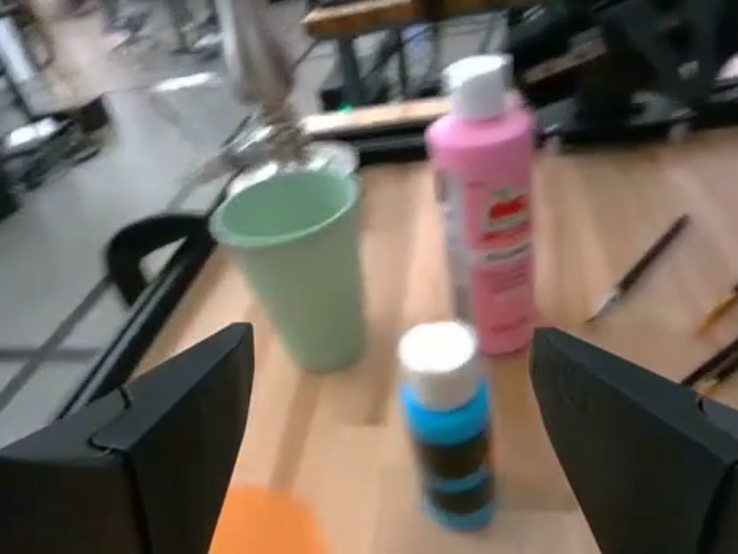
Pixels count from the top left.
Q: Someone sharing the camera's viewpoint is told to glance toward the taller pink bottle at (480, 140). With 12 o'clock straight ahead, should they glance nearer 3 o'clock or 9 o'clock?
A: 3 o'clock
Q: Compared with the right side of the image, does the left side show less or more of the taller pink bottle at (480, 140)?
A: less
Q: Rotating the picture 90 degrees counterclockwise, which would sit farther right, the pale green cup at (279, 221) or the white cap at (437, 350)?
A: the white cap
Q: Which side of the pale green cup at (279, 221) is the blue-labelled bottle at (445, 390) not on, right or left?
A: left
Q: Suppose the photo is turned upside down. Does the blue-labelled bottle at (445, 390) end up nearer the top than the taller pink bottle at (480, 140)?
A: yes
